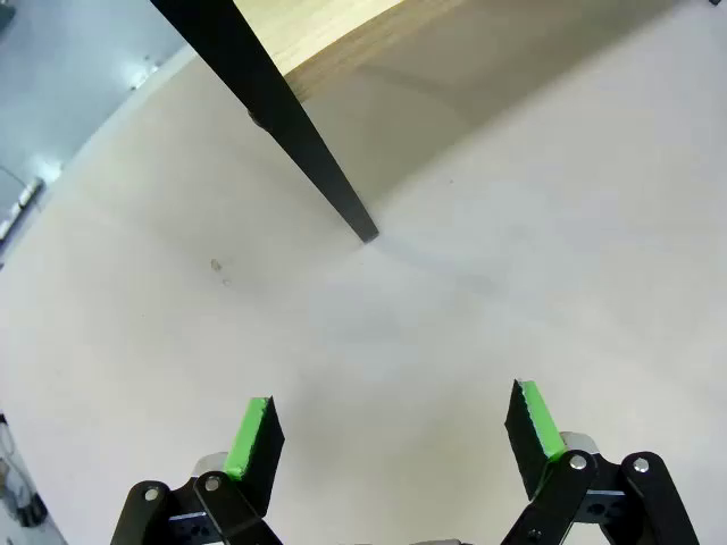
Give a pixel on the shelf leg, and its distance along the optical axis in centimetres.
(306, 158), 12 cm
